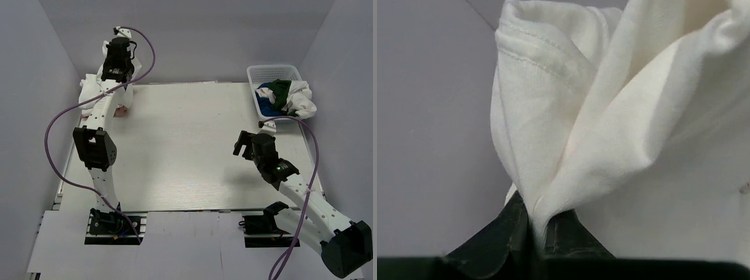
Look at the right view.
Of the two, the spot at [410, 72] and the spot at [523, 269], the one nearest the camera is the spot at [523, 269].
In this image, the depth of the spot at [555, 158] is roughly 14.2 centimetres.
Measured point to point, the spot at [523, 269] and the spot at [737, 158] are 14.3 centimetres apart.
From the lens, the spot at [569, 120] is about 14.7 centimetres away.
